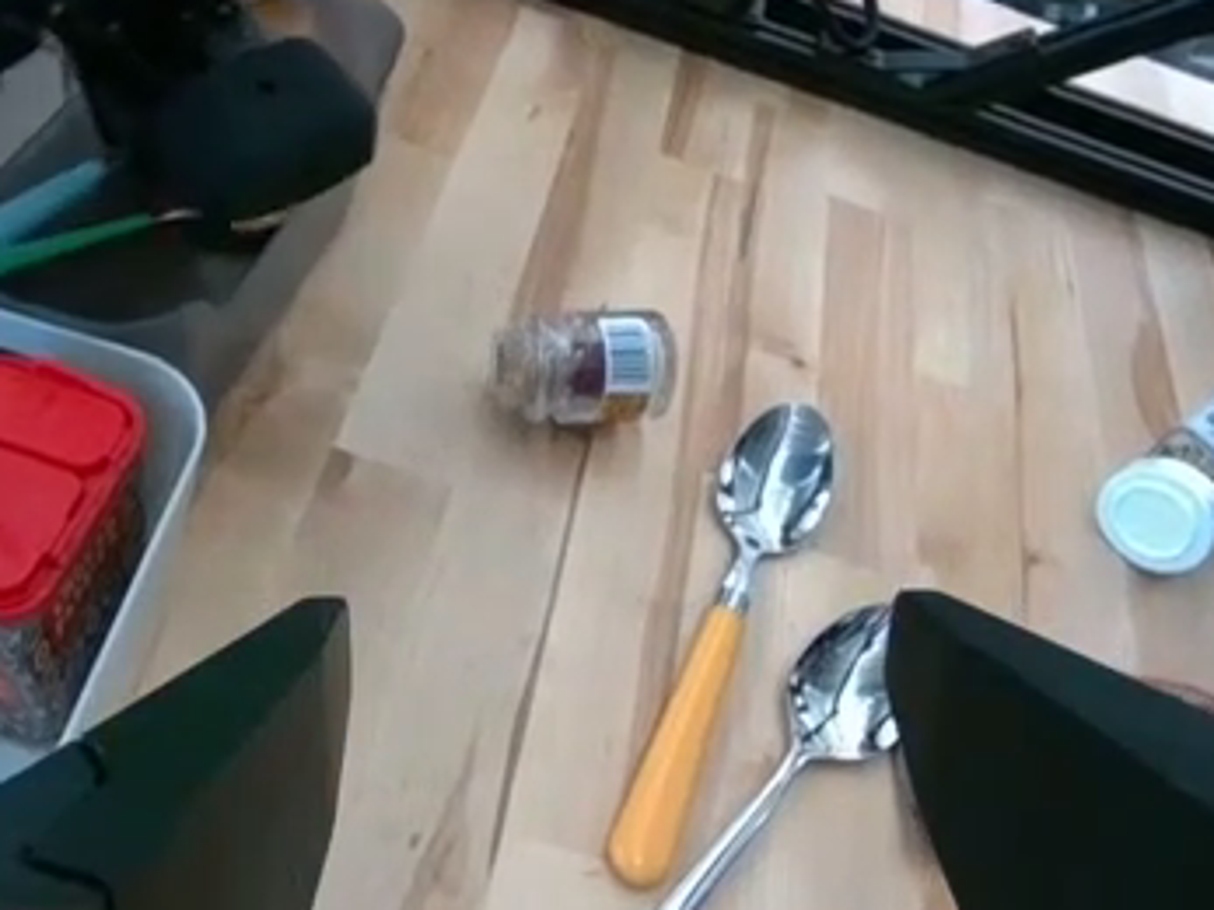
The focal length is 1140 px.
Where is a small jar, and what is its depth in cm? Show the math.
Pixel: (579, 358)
Endpoints: (495, 369), (669, 369)
Span in the image = 669 - 495 = 174 px
Real span ~ 6.3 cm
Distance = focal length * real span / span in the image = 1140 * 6.3 / 174 = 41.3 cm
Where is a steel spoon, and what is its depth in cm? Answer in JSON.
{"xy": [806, 712], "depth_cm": 36.2}
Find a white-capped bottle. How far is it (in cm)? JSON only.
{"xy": [1205, 484], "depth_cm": 43.2}
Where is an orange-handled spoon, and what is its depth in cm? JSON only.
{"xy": [704, 691], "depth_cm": 36.1}
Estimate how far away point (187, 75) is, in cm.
34.2
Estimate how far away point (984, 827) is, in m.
0.089
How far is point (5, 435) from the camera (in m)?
0.265
